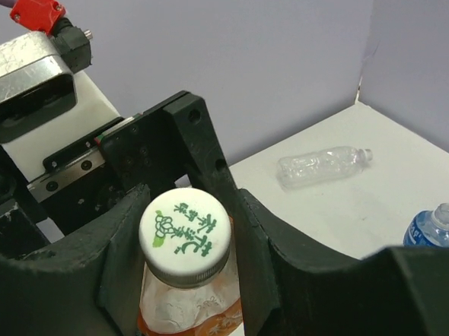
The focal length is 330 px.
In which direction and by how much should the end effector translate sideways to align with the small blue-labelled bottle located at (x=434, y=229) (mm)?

Right by 320 mm

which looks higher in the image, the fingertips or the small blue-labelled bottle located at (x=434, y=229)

The fingertips

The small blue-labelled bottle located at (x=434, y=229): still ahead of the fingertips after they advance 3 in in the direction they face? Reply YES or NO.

YES

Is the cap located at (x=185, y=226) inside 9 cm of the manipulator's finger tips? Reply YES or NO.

YES

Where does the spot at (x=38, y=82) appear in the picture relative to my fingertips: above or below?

Above

